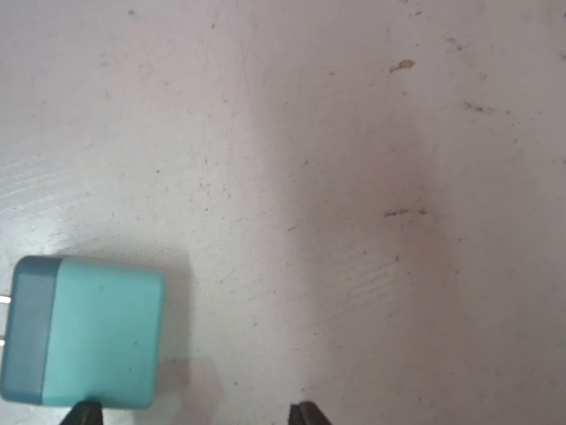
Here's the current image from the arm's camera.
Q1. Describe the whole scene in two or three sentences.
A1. A teal, block-shaped object with a darker end and metal prongs lies at the left on a pale, scuffed surface. The surface is marked with small specks and scratches, and a soft shadow falls across it. Two dark tips, probably the gripper's fingers, poke in at the bottom edge.

Q2. What's the distance to the teal plug at pixel <97, 333> from the camera position?
A2. Its depth is about 3.4 in.

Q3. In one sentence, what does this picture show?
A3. It shows a teal plug-like block with a darker end lying on a pale, marked surface, with two dark tips visible at the bottom edge.

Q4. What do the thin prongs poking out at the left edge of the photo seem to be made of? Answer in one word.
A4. Metal

